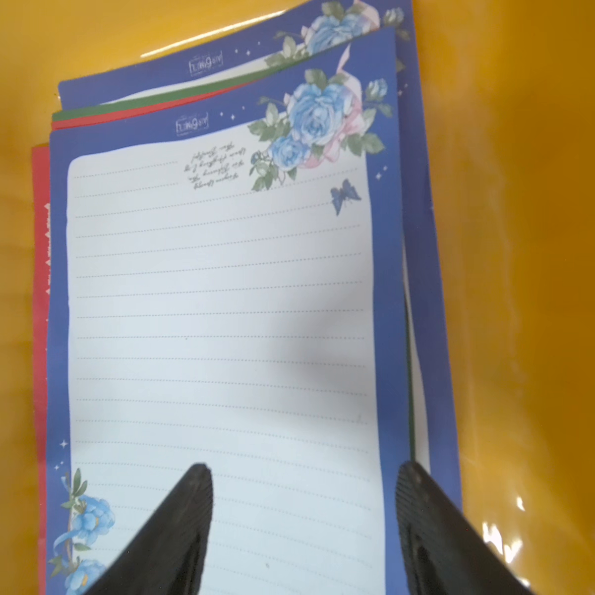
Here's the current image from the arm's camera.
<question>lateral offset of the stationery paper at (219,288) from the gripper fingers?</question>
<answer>1.3 inches to the left.</answer>
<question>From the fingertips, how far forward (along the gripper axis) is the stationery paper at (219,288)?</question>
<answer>The stationery paper at (219,288): 2.5 inches.</answer>
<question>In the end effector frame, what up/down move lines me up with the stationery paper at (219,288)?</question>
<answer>Go 1.1 inches up.</answer>
